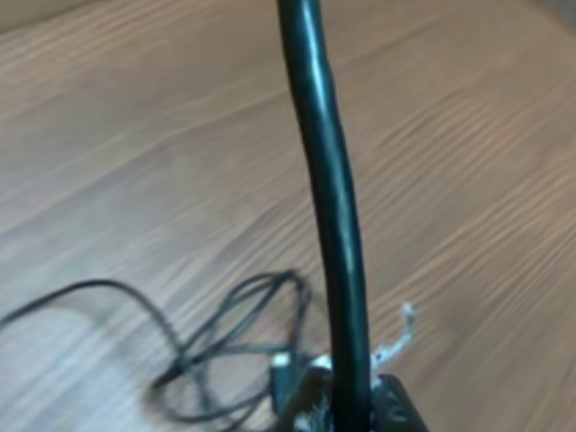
Operator: Point <379, 99> is how far from the camera in centimetres?
Robot: 68.6 cm
Operator: How far apart are point <103, 214> and point <515, 77> in real space, point to point in centimetres?
Robot: 48.8 cm
Operator: From the viewpoint of this shot, is point <190, 309> under 90 cm away?
Robot: Yes
Operator: Distance of point <114, 83> relative to point <147, 231> in centimetres?
Robot: 14.4 cm
